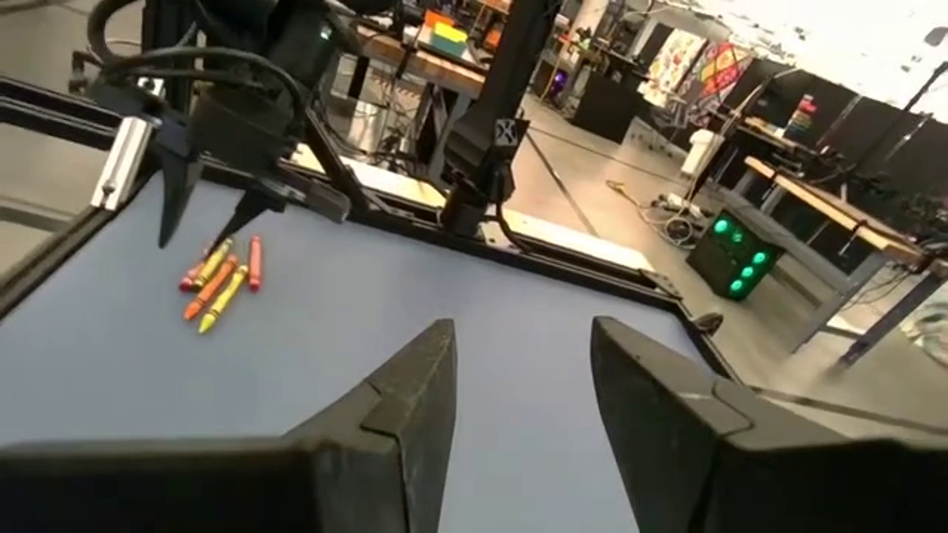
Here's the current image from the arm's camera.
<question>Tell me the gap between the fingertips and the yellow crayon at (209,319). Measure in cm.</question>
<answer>That's about 34.8 cm.</answer>
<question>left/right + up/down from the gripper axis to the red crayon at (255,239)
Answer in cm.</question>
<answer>The alignment correction needed for the red crayon at (255,239) in the tool frame is 23.3 cm left and 9.4 cm down.</answer>
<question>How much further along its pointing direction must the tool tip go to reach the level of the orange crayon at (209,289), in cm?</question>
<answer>Still 27.4 cm.</answer>
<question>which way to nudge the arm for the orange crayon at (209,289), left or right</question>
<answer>Left, no doubt.</answer>
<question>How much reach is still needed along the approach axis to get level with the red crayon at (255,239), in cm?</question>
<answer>37.2 cm along the approach axis.</answer>
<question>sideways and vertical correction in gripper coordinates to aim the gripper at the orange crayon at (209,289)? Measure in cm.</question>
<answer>The in-plane displacement from the gripper axis to the orange crayon at (209,289) amounts to 23.3 cm left and 10.8 cm down.</answer>
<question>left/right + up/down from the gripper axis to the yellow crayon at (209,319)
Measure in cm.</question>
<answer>It's 21.9 cm left and 11.9 cm down in the gripper's frame.</answer>
